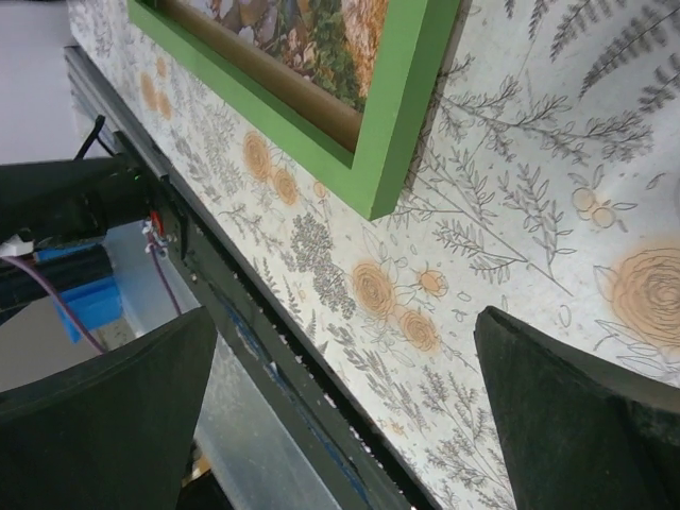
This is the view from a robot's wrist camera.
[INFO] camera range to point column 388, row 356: 317 mm
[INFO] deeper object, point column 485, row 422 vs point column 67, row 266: point column 67, row 266
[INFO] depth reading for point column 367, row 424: 383 mm
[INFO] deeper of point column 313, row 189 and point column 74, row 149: point column 74, row 149
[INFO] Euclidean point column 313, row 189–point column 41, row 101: 650 mm
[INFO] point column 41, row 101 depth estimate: 736 mm
